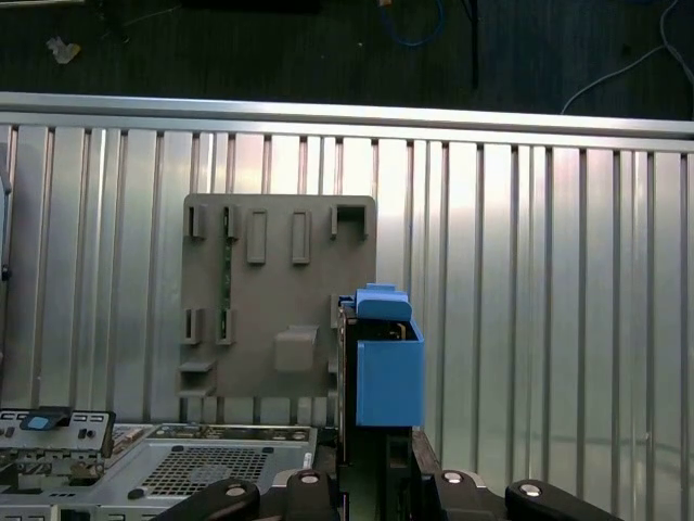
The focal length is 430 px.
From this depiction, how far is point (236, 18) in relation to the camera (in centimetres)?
130.5

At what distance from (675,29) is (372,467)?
178.6cm

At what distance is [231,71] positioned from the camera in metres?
1.29

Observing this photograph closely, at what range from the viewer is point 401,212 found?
47.6 centimetres

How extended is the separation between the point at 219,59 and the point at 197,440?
1219 mm

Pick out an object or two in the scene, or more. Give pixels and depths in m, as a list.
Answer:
- disk (387,376): 0.117 m

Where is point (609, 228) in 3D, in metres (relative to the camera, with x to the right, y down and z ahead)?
(0.298, -0.043, 0.483)

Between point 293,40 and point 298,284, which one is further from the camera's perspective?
point 293,40

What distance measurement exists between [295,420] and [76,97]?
1.404ft

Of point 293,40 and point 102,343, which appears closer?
point 102,343

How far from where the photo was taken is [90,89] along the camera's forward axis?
1276 millimetres

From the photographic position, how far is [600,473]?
473 mm

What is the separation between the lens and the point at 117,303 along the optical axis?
461mm

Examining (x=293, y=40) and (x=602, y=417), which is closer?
(x=602, y=417)

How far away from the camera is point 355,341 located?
0.12 metres

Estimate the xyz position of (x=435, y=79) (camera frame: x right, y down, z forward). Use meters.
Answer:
(0.270, -0.570, 1.309)

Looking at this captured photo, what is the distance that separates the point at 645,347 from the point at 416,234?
290mm

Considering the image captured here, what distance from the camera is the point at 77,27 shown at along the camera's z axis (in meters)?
1.29
